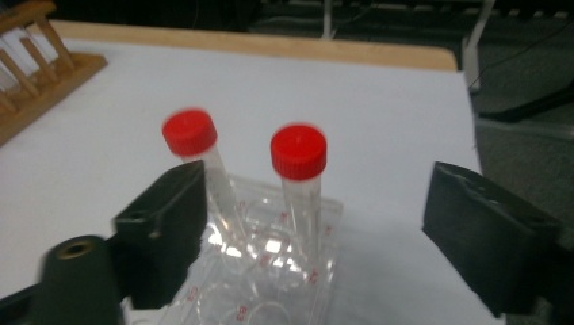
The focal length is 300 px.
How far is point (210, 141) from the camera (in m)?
0.123
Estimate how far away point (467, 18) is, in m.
1.735
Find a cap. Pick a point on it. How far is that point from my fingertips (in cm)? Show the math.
Where the fingertips would meet: pixel (309, 179), depth ≈ 11.2 cm
Cap: pixel (298, 141), depth ≈ 10.7 cm
Forward = object depth - fingertip depth = 10.7 - 11.2 = -0.5 cm
Right of the fingertips ≈ -0.4 cm
Down from the fingertips ≈ -1.4 cm
Straight-line distance = √(forward² + right² + down²) = √((-0.5)² + (-0.4)² + (-1.4)²) = 1.5 cm
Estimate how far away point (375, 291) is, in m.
0.190
